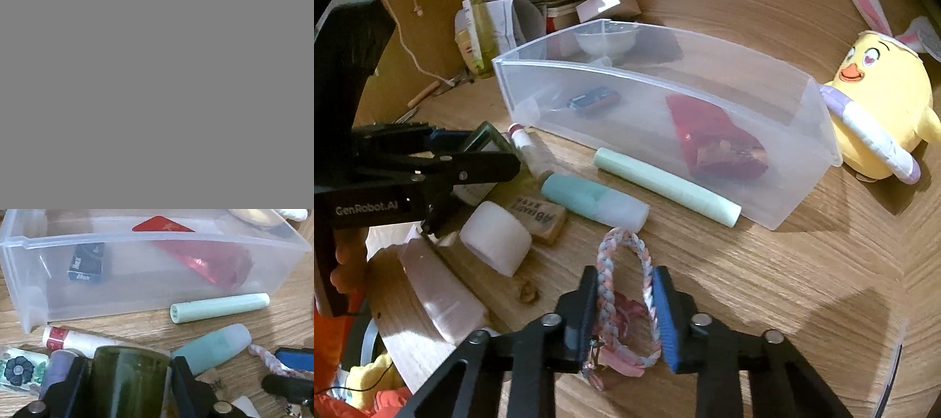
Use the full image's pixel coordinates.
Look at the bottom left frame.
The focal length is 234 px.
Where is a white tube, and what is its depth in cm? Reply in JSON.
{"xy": [77, 338], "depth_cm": 14.4}
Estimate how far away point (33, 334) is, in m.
0.157
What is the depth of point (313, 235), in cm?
30.4
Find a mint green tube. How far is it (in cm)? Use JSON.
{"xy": [219, 307], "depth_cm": 18.5}
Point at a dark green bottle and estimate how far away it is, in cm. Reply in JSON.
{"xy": [126, 400], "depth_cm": 9.3}
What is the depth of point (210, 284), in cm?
17.9
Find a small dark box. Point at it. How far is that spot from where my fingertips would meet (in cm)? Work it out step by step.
Where the fingertips would meet: at (130, 365), depth ≈ 13.1 cm
Small dark box: at (87, 264), depth ≈ 12.7 cm
Ahead = object depth − fingertip depth = 12.7 − 13.1 = -0.4 cm
Right of the fingertips ≈ -2.4 cm
Down from the fingertips ≈ -5.7 cm
Total distance = √(ahead² + right² + down²) = √((-0.4)² + (-2.4)² + (-5.7)²) = 6.2 cm
